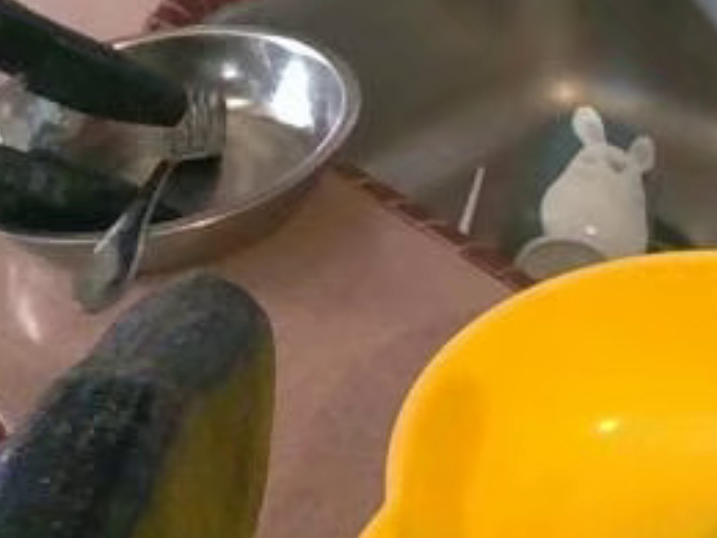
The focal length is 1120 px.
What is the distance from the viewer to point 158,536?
0.070 meters

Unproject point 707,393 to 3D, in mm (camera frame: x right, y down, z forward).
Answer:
(78, 28, 240)

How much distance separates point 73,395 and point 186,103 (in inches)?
14.12

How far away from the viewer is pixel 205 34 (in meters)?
0.450

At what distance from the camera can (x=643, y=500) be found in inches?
9.20

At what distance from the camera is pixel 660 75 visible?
0.687 m

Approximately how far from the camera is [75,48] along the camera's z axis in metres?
0.389

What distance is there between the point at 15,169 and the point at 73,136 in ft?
0.226

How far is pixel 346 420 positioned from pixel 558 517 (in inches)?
3.48

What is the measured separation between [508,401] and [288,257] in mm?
151

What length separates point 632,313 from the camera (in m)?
0.239

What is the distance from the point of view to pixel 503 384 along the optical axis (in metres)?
0.235

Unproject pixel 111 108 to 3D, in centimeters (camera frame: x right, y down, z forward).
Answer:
(-8.6, -5.7, 40.6)

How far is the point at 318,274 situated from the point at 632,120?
396 mm

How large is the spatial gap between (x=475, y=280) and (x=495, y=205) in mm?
318

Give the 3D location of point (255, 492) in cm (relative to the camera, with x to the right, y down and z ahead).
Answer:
(-0.9, 2.0, 10.0)

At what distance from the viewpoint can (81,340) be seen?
0.352 m

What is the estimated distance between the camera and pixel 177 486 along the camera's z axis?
0.241 ft
